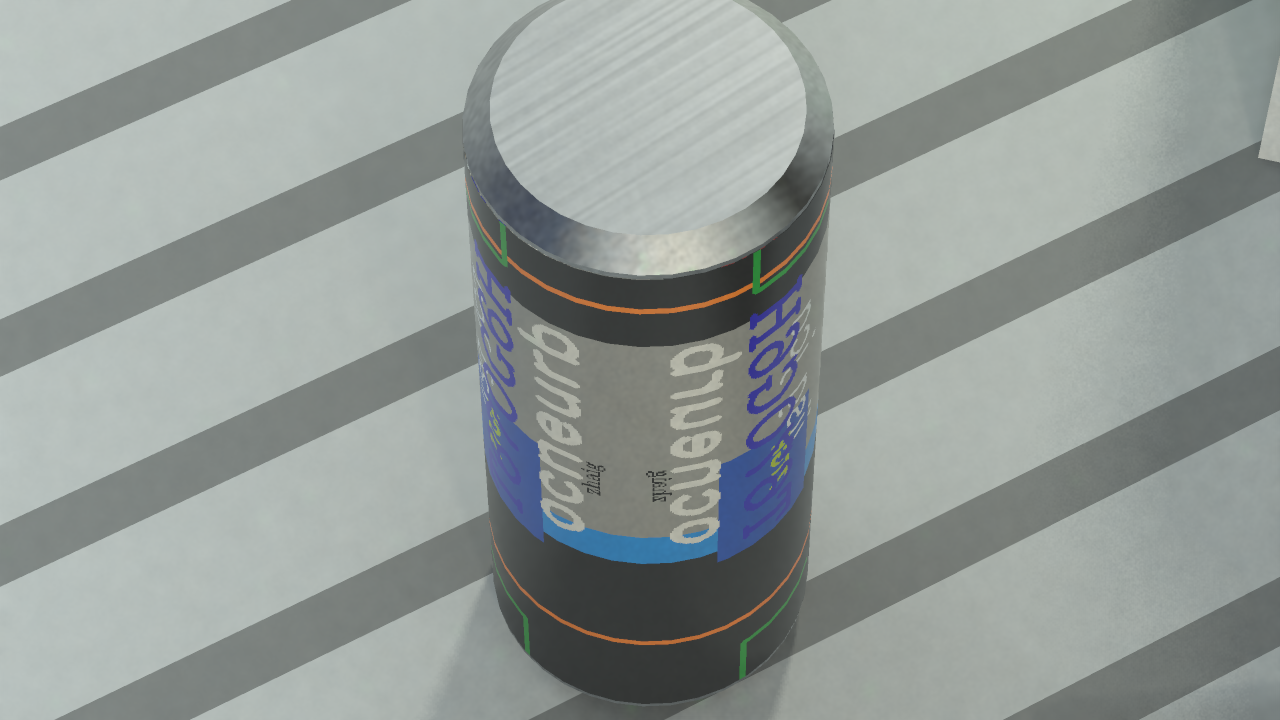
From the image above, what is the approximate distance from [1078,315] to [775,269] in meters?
0.153

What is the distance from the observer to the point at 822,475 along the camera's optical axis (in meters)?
0.685

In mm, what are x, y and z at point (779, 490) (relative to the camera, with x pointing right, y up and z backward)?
(22, -20, -616)

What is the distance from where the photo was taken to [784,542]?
0.633m

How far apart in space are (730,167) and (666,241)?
0.050ft

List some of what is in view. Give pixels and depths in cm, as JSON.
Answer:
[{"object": "can", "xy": [649, 335], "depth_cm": 56.3}]

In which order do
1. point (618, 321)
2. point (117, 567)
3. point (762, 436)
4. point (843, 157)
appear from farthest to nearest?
1. point (843, 157)
2. point (117, 567)
3. point (762, 436)
4. point (618, 321)

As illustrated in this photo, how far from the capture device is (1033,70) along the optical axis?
0.733 m

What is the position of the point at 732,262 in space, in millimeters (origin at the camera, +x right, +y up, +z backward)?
(13, 14, -552)

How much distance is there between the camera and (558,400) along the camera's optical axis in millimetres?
584

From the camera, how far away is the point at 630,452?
0.589 meters

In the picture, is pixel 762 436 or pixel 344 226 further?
pixel 344 226

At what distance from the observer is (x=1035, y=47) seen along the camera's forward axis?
28.96 inches

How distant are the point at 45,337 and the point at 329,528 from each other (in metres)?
0.065

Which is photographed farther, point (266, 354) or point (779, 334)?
point (266, 354)

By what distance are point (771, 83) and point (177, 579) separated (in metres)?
0.166

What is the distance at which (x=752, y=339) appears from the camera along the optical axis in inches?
22.52

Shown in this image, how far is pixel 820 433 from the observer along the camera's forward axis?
27.15 inches
